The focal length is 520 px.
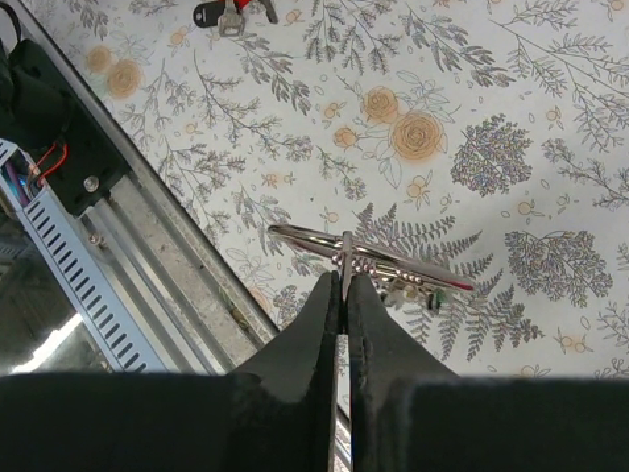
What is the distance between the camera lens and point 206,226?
1.454ft

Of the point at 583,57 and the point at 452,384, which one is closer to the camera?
the point at 452,384

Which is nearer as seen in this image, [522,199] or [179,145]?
[522,199]

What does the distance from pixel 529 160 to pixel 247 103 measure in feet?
0.781

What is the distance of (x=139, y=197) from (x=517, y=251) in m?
0.324

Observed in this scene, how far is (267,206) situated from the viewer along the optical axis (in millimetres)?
427

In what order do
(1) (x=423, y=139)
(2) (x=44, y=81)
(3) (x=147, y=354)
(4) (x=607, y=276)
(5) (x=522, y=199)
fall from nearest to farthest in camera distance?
(4) (x=607, y=276) → (5) (x=522, y=199) → (1) (x=423, y=139) → (3) (x=147, y=354) → (2) (x=44, y=81)

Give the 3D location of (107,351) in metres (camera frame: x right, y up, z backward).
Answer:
(-0.177, -0.099, -0.456)

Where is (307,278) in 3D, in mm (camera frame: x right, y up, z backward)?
(-5, -33, -406)

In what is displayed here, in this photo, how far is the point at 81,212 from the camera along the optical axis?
48.6 centimetres

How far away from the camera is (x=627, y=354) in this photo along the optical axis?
32.5 centimetres

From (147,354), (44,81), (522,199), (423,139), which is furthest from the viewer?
(44,81)

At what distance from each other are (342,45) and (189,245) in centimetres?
21.3

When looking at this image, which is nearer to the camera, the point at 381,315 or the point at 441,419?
the point at 441,419

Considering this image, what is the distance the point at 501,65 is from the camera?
381mm

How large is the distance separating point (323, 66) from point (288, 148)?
2.98 inches

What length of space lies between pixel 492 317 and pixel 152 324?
0.276 metres

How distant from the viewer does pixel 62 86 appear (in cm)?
50.6

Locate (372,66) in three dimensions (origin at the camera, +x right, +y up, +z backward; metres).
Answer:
(0.048, 0.139, -0.416)

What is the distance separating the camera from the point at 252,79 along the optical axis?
17.75 inches

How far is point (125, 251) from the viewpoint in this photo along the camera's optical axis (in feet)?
1.530

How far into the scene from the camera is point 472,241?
0.369 meters

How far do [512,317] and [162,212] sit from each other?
0.300 m
